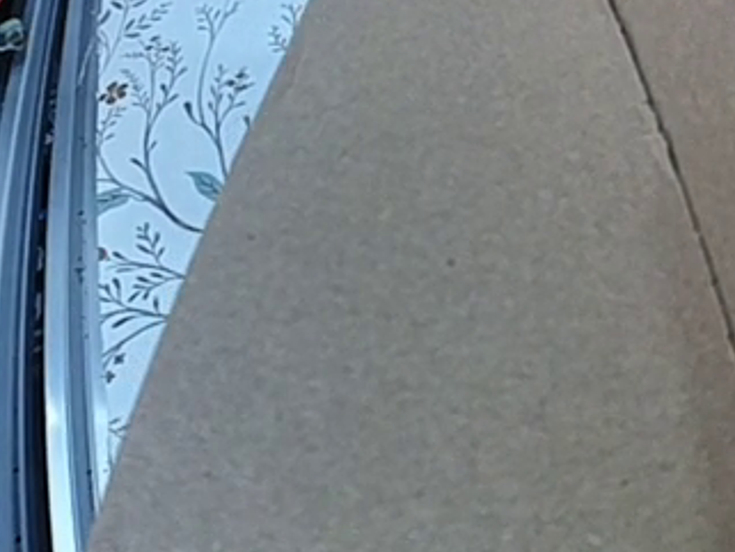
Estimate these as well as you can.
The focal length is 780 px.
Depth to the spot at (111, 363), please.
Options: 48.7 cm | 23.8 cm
23.8 cm
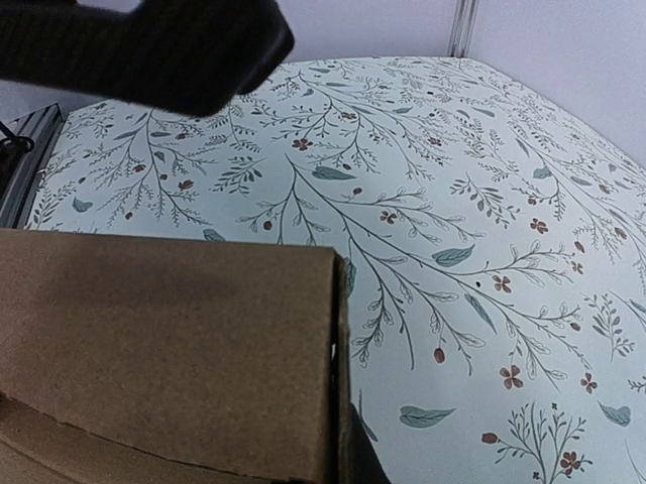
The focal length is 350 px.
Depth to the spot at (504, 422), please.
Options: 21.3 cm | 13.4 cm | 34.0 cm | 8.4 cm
13.4 cm
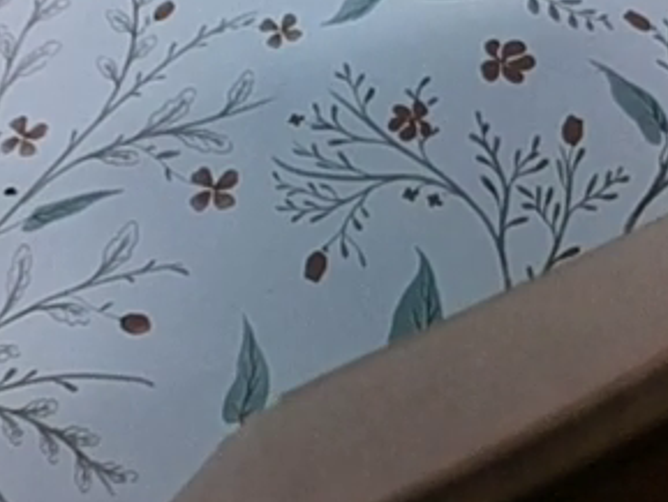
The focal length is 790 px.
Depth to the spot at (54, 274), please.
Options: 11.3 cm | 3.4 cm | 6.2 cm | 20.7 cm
20.7 cm
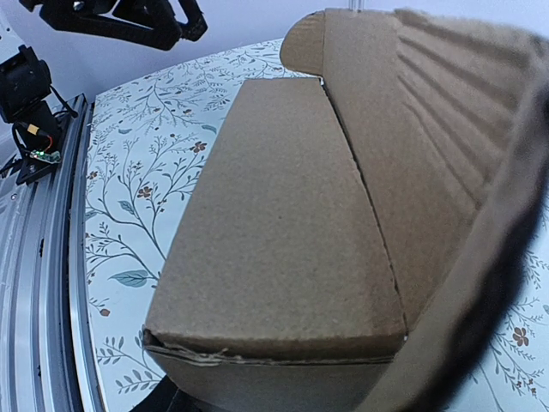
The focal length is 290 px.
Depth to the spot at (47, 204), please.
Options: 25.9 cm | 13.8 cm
25.9 cm
